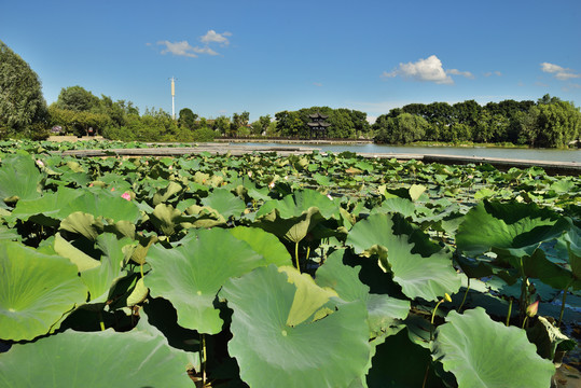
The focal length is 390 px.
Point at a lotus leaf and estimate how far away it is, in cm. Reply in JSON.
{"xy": [198, 275], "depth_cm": 149.8}
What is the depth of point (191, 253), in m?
1.503
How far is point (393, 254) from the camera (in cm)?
158.9
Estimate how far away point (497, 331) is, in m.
1.470
